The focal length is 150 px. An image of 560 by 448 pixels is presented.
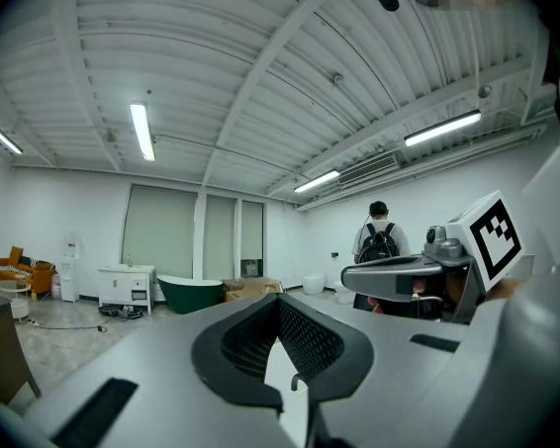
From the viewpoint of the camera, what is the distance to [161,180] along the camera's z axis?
2.925 metres

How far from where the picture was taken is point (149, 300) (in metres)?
2.090

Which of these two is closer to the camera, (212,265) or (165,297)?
(165,297)

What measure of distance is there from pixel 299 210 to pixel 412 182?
10.882ft

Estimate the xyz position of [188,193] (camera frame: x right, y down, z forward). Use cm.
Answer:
(-229.4, -76.3, 335.6)

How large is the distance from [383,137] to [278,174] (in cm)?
234.0

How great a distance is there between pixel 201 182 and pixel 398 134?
4205 mm

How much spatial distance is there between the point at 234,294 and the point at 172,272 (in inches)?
67.00

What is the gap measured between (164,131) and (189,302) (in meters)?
2.997

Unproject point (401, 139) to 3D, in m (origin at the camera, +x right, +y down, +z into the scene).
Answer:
(2.195, -1.499, 2.054)

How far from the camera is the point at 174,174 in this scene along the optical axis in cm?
293.8

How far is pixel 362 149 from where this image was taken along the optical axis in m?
2.495

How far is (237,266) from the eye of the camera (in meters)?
3.717

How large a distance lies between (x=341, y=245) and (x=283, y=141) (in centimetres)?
312.4

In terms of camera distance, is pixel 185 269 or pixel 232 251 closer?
pixel 185 269

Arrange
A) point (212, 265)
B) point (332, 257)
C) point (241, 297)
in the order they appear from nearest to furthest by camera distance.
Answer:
1. point (241, 297)
2. point (212, 265)
3. point (332, 257)

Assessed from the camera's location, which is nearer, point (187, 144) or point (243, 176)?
point (187, 144)

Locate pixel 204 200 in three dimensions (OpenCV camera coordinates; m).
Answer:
(-1.915, -0.597, 3.514)

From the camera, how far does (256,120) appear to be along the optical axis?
186.3 centimetres

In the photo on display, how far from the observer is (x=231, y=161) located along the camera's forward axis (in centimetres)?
285.7

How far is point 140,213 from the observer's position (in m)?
2.633

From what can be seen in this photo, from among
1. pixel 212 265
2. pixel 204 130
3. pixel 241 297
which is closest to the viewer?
pixel 204 130

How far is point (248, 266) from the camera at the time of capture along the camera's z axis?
4050mm
